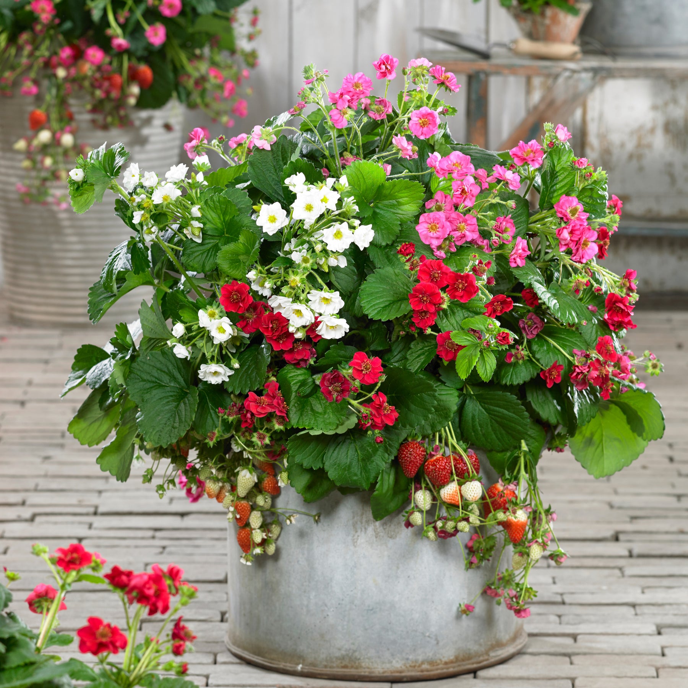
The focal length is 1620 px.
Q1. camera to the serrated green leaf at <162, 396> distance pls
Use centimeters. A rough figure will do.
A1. roughly 166 centimeters

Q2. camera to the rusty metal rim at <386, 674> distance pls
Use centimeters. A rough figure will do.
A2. roughly 176 centimeters

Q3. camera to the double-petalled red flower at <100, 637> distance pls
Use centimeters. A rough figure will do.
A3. roughly 126 centimeters

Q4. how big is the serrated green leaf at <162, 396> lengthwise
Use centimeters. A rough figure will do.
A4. roughly 10 centimeters

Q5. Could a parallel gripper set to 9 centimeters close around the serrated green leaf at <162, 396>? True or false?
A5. true

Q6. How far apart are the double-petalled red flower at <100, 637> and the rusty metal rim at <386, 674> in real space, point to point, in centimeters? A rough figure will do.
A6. roughly 57 centimeters

